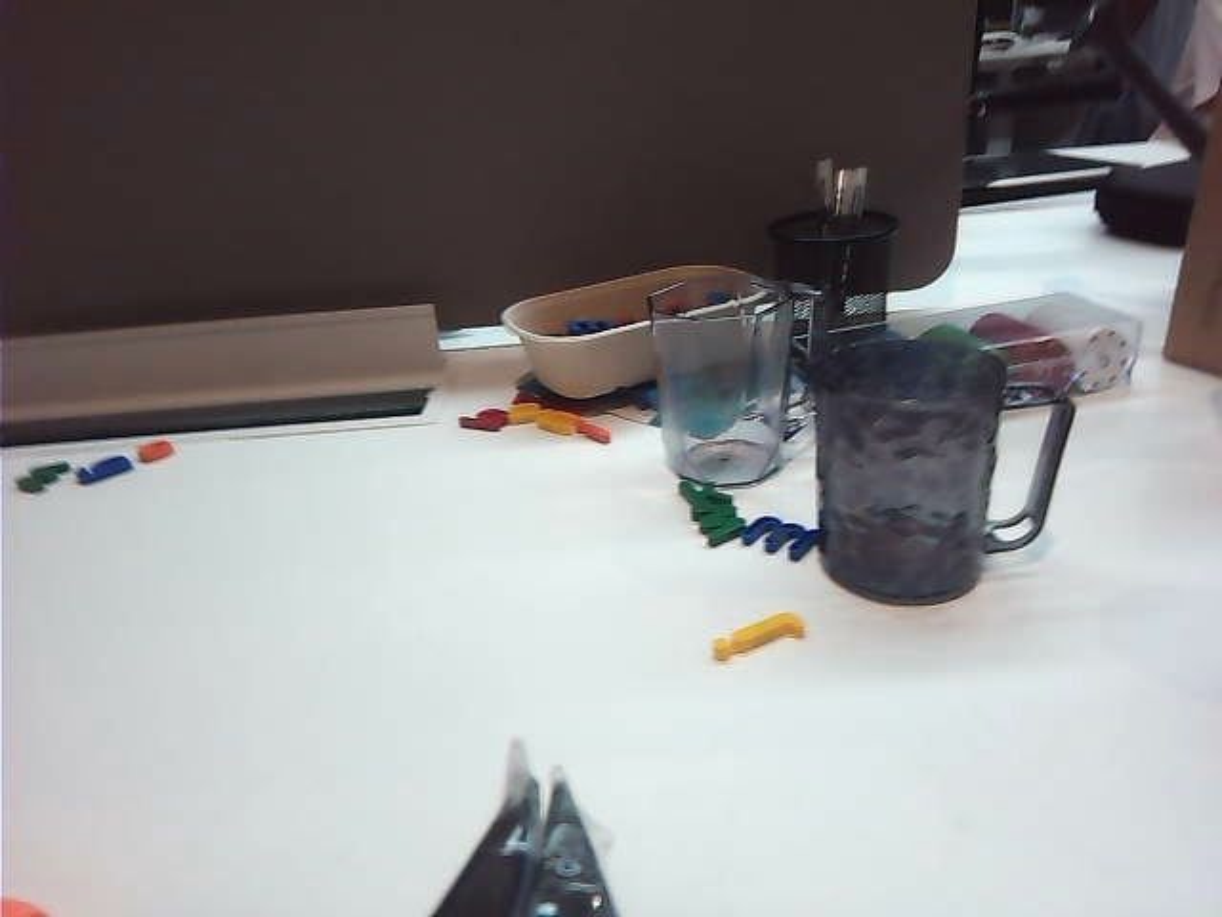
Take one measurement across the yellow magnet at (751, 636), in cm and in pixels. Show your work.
Real size ≈ 4.2 cm
Edges: (712, 649), (803, 621)
Size in pixels = √((803 − 712)² + (649 − 621)²) = 95 px
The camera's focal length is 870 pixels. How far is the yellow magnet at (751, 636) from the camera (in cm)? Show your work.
Distance from the camera = focal length × real size / size in pixels = 870 × 4.2 / 95 = 38.5 cm
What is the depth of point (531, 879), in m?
0.082
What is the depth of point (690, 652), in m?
0.366
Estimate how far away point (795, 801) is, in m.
0.292
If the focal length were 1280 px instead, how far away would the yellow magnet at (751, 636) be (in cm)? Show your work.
Distance from the camera = focal length × real size / size in pixels = 1280 × 4.2 / 95 = 56.6 cm
